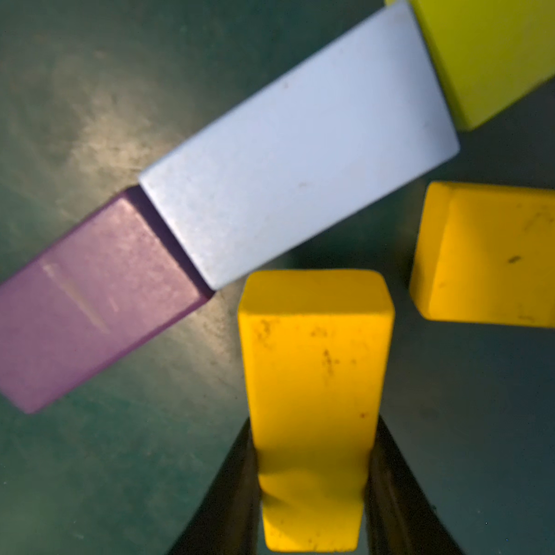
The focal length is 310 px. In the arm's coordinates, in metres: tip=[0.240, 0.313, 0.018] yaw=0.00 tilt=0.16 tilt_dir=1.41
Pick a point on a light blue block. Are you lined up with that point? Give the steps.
Light blue block: pixel (294, 149)
Where the gripper would land: (306, 444)
Gap right in the picture: about -0.003 m
Gap up in the picture: about 0.079 m
Picture right, in the arm's axes = (cos(yaw), sin(yaw)) = (cos(0.00), sin(0.00)) = (1.000, 0.000)
Picture up, in the arm's axes = (-sin(yaw), cos(yaw)) = (0.000, 1.000)
Move = gap right * picture right + gap up * picture up = -0.003 * (1.000, 0.000) + 0.079 * (0.000, 1.000) = (-0.003, 0.079) m
Goal = tip + move = (0.240, 0.313) + (-0.003, 0.079) = (0.237, 0.392) m
Distance to move = sqrt((-0.003)^2 + 0.079^2) = 0.079 m
Lined up (within 0.02 m)? 0.079 >= 0.02, so no
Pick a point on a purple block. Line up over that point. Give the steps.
Purple block: pixel (79, 303)
Where the gripper would land: (306, 444)
Gap right in the picture: about -0.054 m
Gap up in the picture: about 0.047 m
Picture right, in the arm's axes = (cos(yaw), sin(yaw)) = (cos(0.00), sin(0.00)) = (1.000, 0.000)
Picture up, in the arm's axes = (-sin(yaw), cos(yaw)) = (0.000, 1.000)
Move = gap right * picture right + gap up * picture up = -0.054 * (1.000, 0.000) + 0.047 * (0.000, 1.000) = (-0.054, 0.047) m
Goal = tip + move = (0.240, 0.313) + (-0.054, 0.047) = (0.186, 0.360) m
Distance to move = sqrt((-0.054)^2 + 0.047^2) = 0.072 m
Lined up before the move (within 0.02 m)? 0.072 >= 0.02, so no
